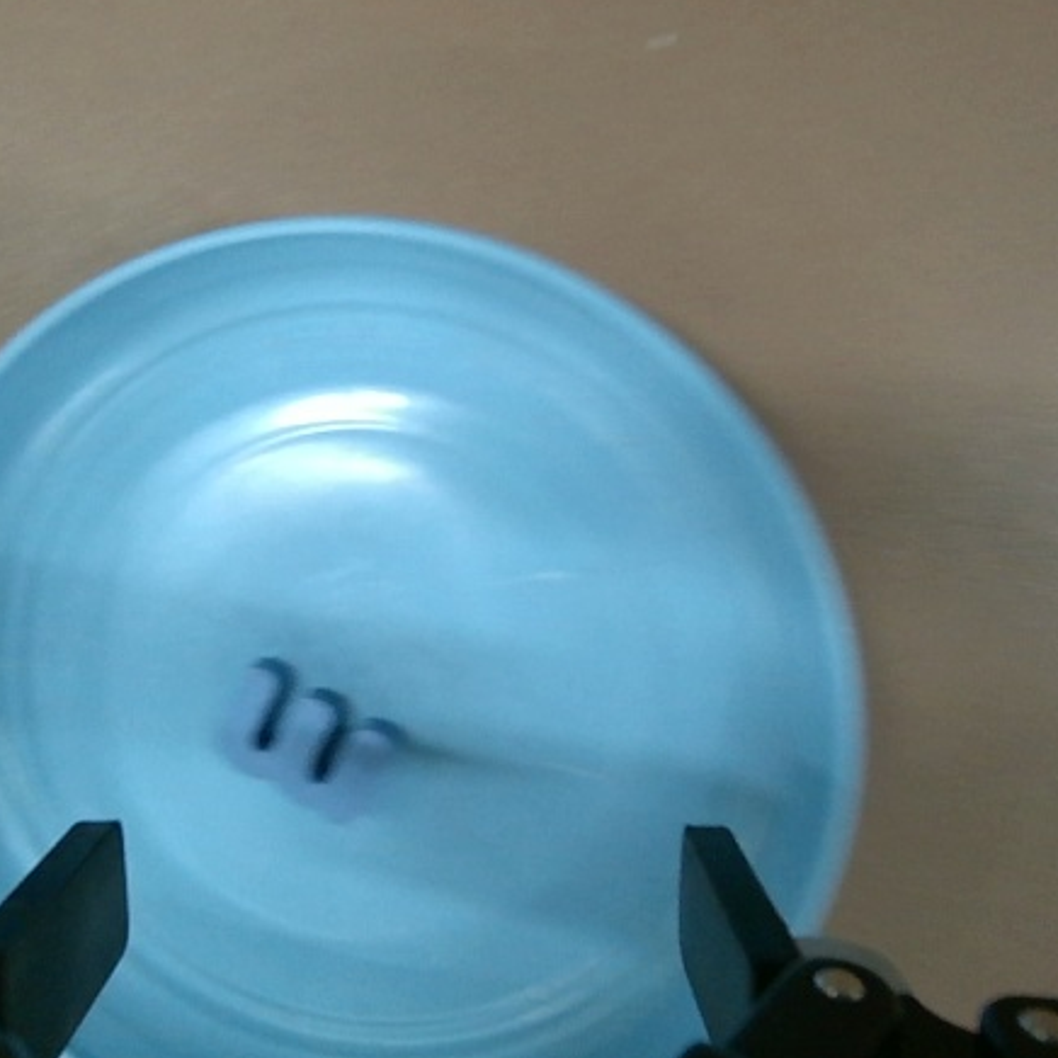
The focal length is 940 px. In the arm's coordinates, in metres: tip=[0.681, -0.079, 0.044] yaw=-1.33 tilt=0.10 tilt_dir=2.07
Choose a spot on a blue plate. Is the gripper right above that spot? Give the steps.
Blue plate: at (343, 559)
Where the gripper would land: (433, 785)
Offset right in the picture ~ -0.017 m
Offset up in the picture ~ 0.051 m
Picture right, in the arm's axes = (cos(yaw), sin(yaw)) = (cos(-1.33), sin(-1.33)) = (0.238, -0.971)
Picture up, in the arm's axes = (-sin(yaw), cos(yaw)) = (0.971, 0.238)
Move = offset right * picture right + offset up * picture up = -0.017 * (0.238, -0.971) + 0.051 * (0.971, 0.238) = (0.045, 0.029) m
Target = tip + move = (0.681, -0.079) + (0.045, 0.029) = (0.726, -0.050) m
Distance to move = sqrt(0.045**2 + 0.029**2) = 0.054 m
Lined up (within 0.02 m)? 0.054 >= 0.02, so no
